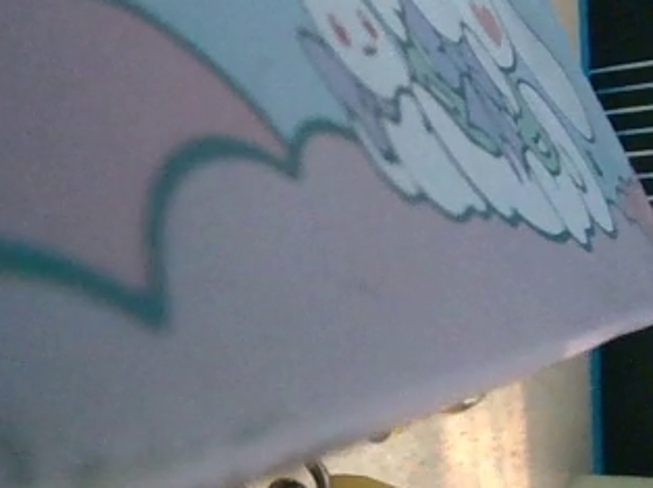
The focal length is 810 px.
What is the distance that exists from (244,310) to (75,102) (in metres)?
0.020

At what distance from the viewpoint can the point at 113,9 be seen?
61mm

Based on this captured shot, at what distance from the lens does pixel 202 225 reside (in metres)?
0.061

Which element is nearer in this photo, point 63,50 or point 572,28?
point 63,50

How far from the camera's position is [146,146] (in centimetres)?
5.9

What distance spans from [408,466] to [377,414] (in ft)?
0.835

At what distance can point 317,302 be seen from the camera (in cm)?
6.9

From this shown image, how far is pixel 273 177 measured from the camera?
70 mm

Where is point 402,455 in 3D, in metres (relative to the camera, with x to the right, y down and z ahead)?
(0.028, 0.079, 0.308)

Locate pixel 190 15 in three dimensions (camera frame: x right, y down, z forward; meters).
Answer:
(-0.012, -0.020, 0.068)

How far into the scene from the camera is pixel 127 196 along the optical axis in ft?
0.187

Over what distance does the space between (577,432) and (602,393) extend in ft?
0.395

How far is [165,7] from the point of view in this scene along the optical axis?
6.6 centimetres

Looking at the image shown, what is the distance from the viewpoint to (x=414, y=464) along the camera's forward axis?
31.9 centimetres

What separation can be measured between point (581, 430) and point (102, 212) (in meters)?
0.543

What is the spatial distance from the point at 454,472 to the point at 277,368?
0.309 meters

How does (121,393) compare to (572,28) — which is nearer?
(121,393)

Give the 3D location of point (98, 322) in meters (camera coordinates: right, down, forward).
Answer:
(-0.015, 0.005, 0.052)

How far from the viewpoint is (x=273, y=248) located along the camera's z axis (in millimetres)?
66
